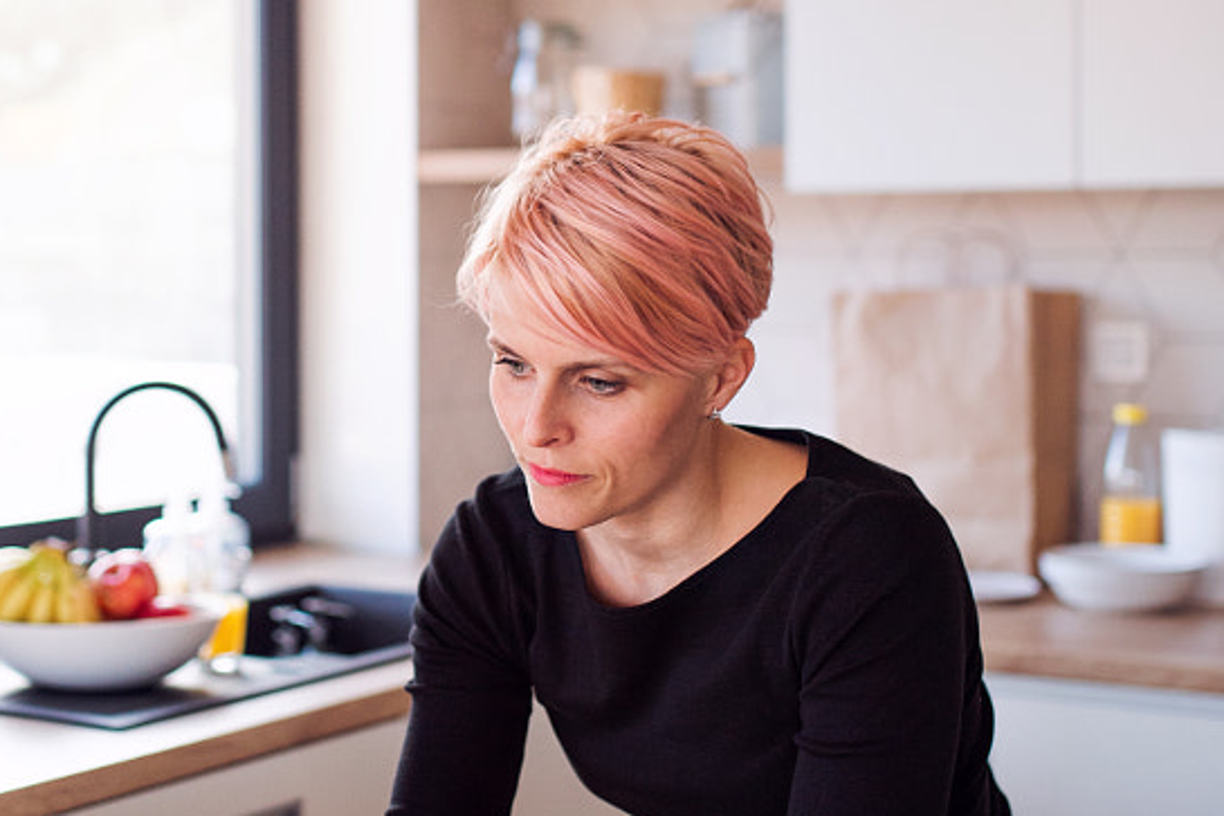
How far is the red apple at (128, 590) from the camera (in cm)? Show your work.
Edge pixels: (89, 585), (158, 585)
Physical span: about 7.9 cm
Apparent span = 158 - 89 = 69 px
Focal length: about 2140 px
Distance = focal length * physical span / apparent span = 2140 * 7.9 / 69 = 245.0 cm
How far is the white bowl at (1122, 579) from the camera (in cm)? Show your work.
Edge pixels: (1038, 571), (1205, 571)
Physical span: about 22.7 cm
Apparent span = 1205 - 1038 = 167 px
Distance = focal length * physical span / apparent span = 2140 * 22.7 / 167 = 290.9 cm
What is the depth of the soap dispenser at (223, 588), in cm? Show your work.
Edge pixels: (223, 489), (229, 674)
Physical span: about 24.0 cm
Apparent span = sqrt((229 - 223)^2 + (674 - 489)^2) = 185 px
Distance = focal length * physical span / apparent span = 2140 * 24.0 / 185 = 277.6 cm
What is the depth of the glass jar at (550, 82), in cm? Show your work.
Edge pixels: (541, 21), (525, 146)
Physical span: about 21.0 cm
Apparent span = sqrt((541 - 525)^2 + (146 - 21)^2) = 126 px
Distance = focal length * physical span / apparent span = 2140 * 21.0 / 126 = 356.7 cm
